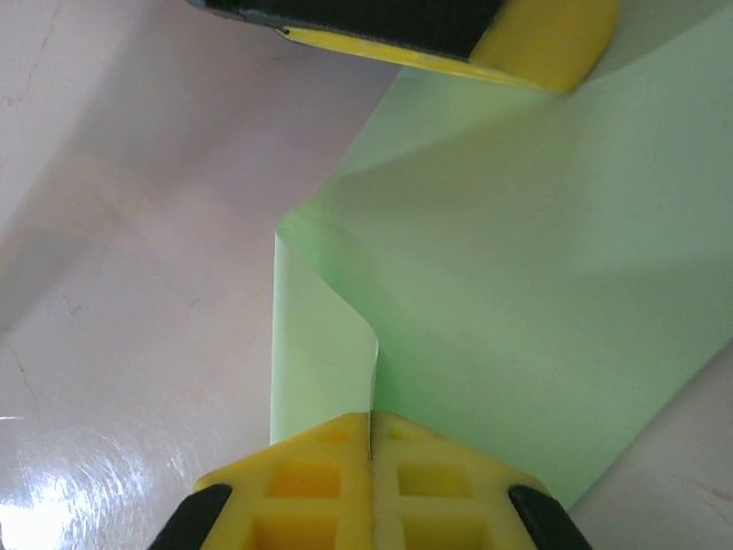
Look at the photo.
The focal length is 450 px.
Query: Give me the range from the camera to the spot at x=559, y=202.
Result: 9.5cm
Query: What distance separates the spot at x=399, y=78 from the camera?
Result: 12.6cm
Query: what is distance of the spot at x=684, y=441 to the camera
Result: 7.6cm
